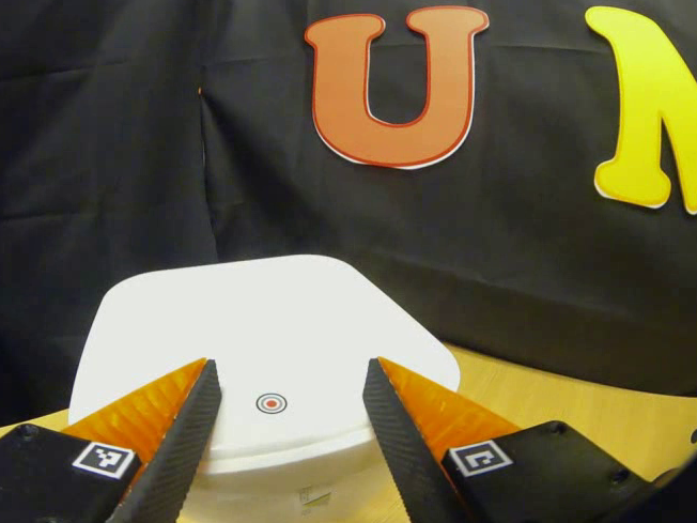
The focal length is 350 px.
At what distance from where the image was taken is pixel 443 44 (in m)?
0.37

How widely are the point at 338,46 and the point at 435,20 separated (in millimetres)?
167

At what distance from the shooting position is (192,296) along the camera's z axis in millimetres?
214

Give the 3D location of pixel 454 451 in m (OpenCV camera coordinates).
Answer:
(0.031, 0.060, 0.078)

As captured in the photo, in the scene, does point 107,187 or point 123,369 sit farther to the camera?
point 107,187

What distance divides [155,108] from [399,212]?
53.2 centimetres

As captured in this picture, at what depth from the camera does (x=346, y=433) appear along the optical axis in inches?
5.27

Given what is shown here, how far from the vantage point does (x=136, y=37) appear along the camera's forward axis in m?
0.44

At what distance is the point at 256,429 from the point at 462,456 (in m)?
0.09

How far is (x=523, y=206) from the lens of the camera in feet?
1.30

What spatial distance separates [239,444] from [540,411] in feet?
1.58

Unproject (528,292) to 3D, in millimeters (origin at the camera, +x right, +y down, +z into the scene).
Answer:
(253, 53, 431)

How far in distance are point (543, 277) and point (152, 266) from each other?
74.8 centimetres

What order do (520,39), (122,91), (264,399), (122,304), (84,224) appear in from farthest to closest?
1. (84,224)
2. (122,91)
3. (520,39)
4. (122,304)
5. (264,399)

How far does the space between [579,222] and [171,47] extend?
2.607 feet

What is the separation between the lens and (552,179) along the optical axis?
0.36 meters

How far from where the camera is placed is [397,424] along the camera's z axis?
0.361ft

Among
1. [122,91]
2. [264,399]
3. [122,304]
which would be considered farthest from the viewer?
[122,91]

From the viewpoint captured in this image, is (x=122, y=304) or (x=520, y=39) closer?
(x=122, y=304)

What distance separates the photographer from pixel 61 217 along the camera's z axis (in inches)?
20.52

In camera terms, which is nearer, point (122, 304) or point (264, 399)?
point (264, 399)

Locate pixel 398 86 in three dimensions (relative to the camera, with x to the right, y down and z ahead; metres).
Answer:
(0.079, -0.280, 0.426)

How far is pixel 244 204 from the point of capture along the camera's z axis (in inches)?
26.66
